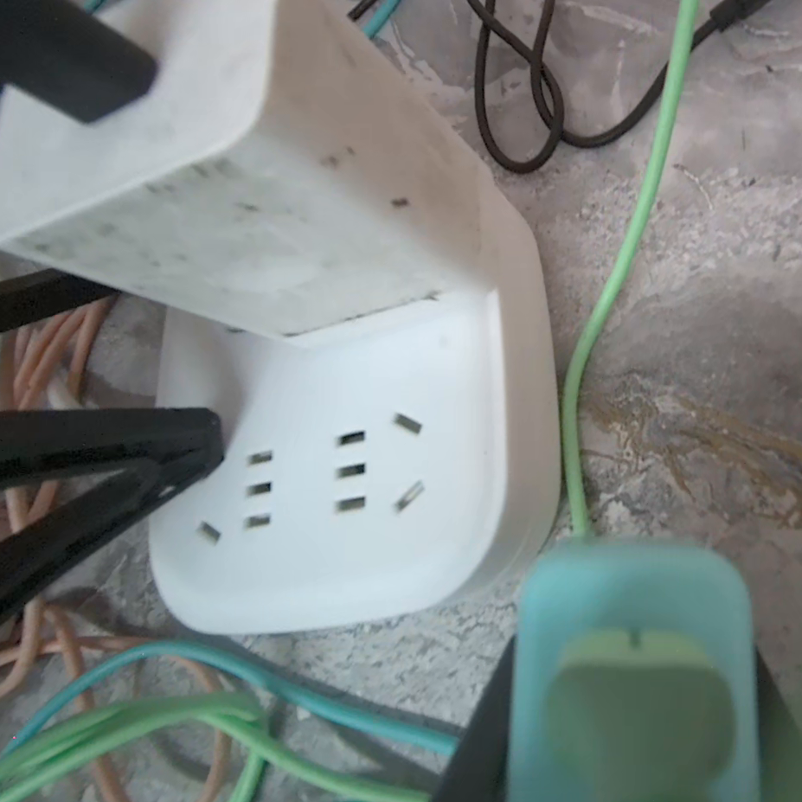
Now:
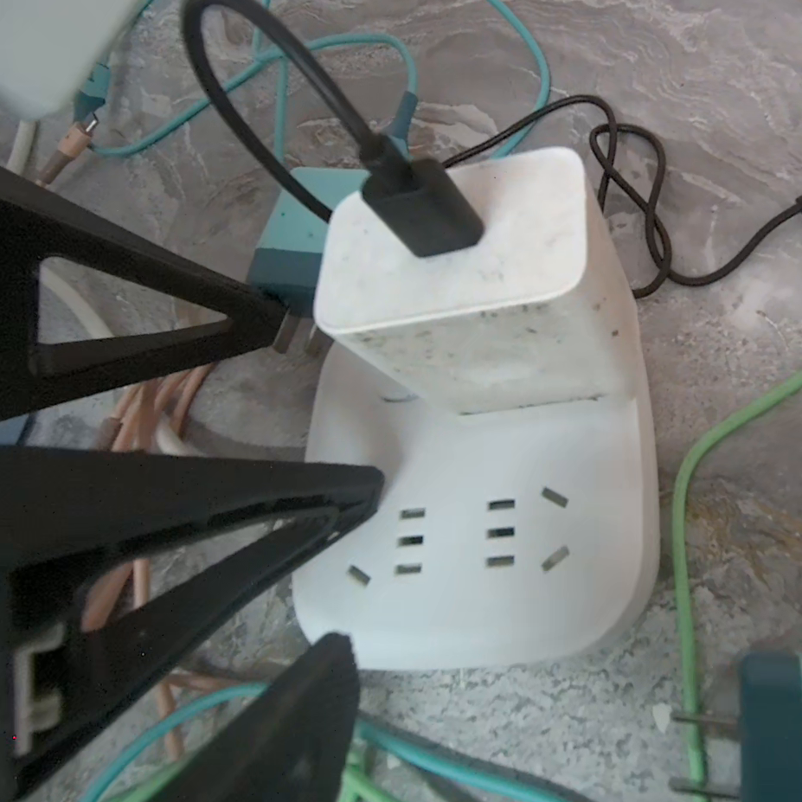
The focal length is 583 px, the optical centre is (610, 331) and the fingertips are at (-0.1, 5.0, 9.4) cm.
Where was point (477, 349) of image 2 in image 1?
[208, 245]
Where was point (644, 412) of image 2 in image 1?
[518, 306]
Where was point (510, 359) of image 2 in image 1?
[266, 253]
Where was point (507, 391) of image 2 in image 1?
[311, 299]
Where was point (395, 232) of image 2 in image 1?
[37, 94]
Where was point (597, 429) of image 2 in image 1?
[448, 336]
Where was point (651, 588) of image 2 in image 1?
[548, 511]
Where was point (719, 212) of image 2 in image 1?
[627, 48]
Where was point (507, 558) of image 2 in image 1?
[358, 499]
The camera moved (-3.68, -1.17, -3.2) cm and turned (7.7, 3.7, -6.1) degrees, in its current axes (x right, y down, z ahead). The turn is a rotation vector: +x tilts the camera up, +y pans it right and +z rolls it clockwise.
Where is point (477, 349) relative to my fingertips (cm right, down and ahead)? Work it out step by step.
Match in image 1: (208, 245)
Lens distortion: small
With the camera's turn undone = (208, 245) rotated by (-7.7, -3.7, 6.1) degrees = (165, 276)
Shift in x = 165 - 477 = -312 px
Pixels from centre = 165 - 610 = -445 px
Depth = (focal length * move right - pixels from centre * move ahead) / shift = (583 * (-3.68) - (-445) * (-3.2)) / (-312) = (-2145.44 - 1424) / (-312) = -3569.44 / (-312) = 11.4 cm
Right of the camera = (x - centre x) * depth / focal length = (477 - 610) * 11.4 / 583 = -2.6 cm
Down from the camera = (y - centre y) * depth / focal length = (349 - 331) * 11.4 / 583 = 0.4 cm
From the fingertips = (right, down, depth) - fingertips = (-2.6, 0.4, 11.4) - (-0.1, 5.0, 9.4) = (-2.5, -4.6, 2.0) cm
Between the fingers? no
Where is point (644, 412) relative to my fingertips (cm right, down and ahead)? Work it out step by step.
Match in image 1: (518, 306)
Lens distortion: small
With the camera's turn undone = (518, 306) rotated by (-7.7, -3.7, 6.1) degrees = (478, 373)
Shift in x = 478 - 644 = -166 px
Pixels from centre = 478 - 610 = -132 px
Depth = (focal length * move right - pixels from centre * move ahead) / shift = (583 * (-3.68) - (-132) * (-3.2)) / (-166) = (-2145.44 - 422.4) / (-166) = -2567.84 / (-166) = 15.5 cm
Right of the camera ≈ 0.9 cm
Down from the camera ≈ 2.0 cm
From the fingertips = (right, down, depth) - fingertips = (0.9, 2.0, 15.5) - (-0.1, 5.0, 9.4) = (1.0, -3.0, 6.1) cm
Between the fingers? no
